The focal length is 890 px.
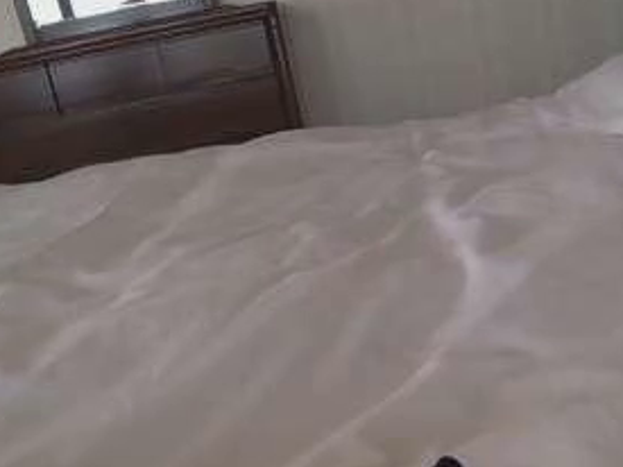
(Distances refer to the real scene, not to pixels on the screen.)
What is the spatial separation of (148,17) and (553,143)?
2.542 meters

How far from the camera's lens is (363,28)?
3329 millimetres

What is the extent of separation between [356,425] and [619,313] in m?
0.149

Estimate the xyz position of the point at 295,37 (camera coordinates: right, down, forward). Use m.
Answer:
(-0.047, -0.707, 3.345)

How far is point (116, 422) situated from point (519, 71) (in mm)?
3078

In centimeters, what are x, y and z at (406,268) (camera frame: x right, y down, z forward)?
(6.7, 2.5, 61.4)

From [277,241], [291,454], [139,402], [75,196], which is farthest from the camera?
[75,196]

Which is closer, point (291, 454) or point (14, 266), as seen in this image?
point (291, 454)

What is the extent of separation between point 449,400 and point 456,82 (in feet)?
9.999

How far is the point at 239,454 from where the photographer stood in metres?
0.411

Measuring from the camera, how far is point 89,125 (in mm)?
2966

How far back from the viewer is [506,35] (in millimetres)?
3303

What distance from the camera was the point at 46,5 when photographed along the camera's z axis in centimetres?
331.9

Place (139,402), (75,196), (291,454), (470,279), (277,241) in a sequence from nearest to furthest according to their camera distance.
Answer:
1. (291,454)
2. (139,402)
3. (470,279)
4. (277,241)
5. (75,196)

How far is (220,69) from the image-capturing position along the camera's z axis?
2.918 meters

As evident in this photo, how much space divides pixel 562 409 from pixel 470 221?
34.5 cm

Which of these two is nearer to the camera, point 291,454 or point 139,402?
point 291,454

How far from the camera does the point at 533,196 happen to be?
0.717 m

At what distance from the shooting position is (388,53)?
334.2 centimetres

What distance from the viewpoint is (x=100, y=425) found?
465 millimetres

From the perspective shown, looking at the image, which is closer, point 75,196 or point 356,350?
point 356,350

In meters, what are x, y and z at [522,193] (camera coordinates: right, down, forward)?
(0.177, -0.033, 0.736)

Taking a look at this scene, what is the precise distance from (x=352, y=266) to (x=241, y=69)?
234.9 cm
